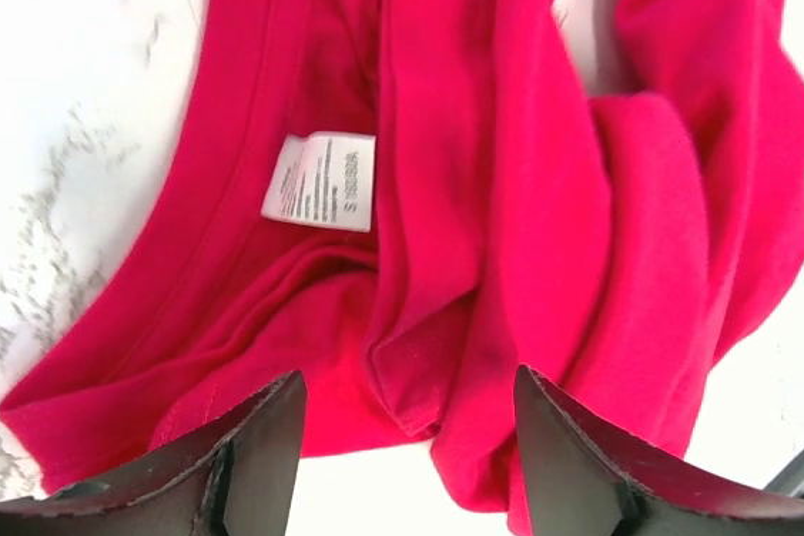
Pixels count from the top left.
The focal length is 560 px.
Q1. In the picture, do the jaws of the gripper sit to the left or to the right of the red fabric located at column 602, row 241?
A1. Left

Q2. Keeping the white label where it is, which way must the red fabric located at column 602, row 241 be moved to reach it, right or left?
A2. Left

